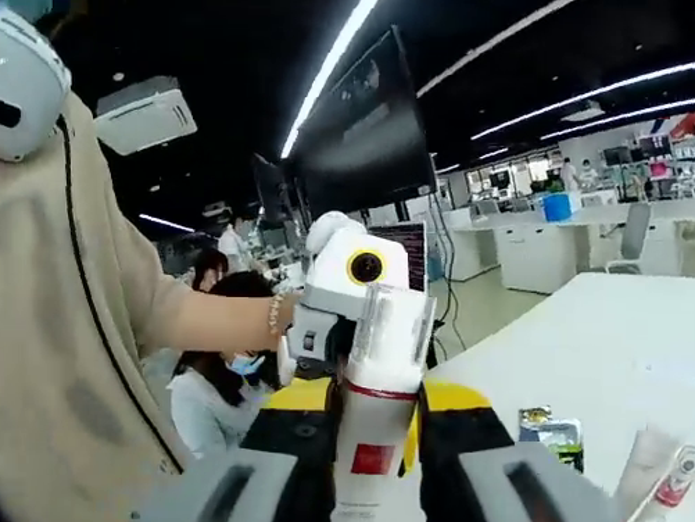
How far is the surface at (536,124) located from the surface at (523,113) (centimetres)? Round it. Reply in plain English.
The surface at (523,113) lies at a distance from the surface at (536,124) of about 60cm.
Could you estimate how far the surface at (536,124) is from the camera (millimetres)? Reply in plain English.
The z-distance from the camera to the surface at (536,124) is 4247mm.
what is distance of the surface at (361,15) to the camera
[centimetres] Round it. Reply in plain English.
From the viewpoint of this photo, the surface at (361,15) is 144cm away.
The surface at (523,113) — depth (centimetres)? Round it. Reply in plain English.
From where the picture was taken, the surface at (523,113) is about 393cm away.
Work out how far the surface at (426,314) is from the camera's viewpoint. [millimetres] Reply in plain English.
The surface at (426,314) appears at a camera distance of 107mm.
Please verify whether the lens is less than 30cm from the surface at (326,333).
Yes
